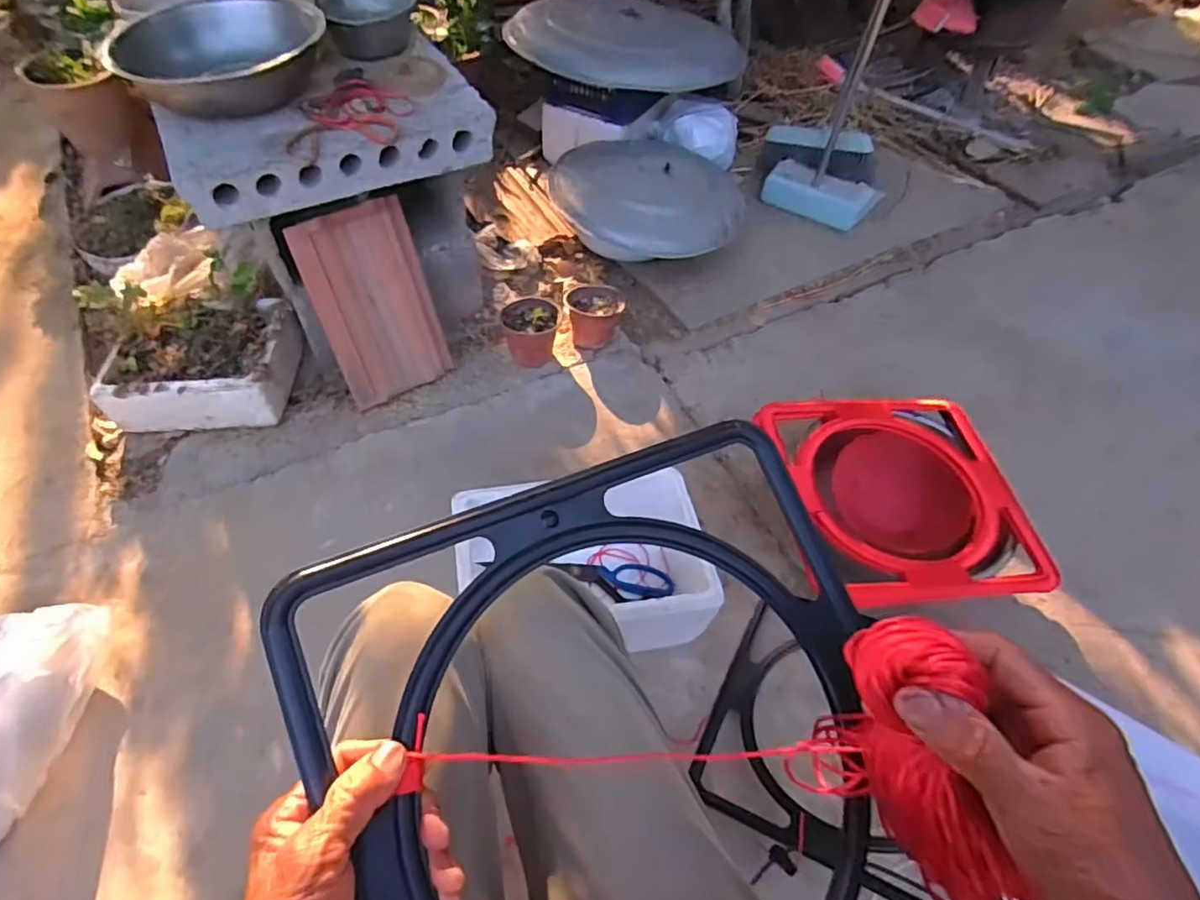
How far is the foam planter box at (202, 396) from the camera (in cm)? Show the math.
Opposite edges: (93, 405), (303, 340)
Physical size ≈ 41.0 cm
Apparent size = √((303 - 93)² + (405 - 340)²) = 220 px
Focal length ≈ 610 px
Depth = focal length · physical size / apparent size = 610 · 41.0 / 220 = 113.7 cm
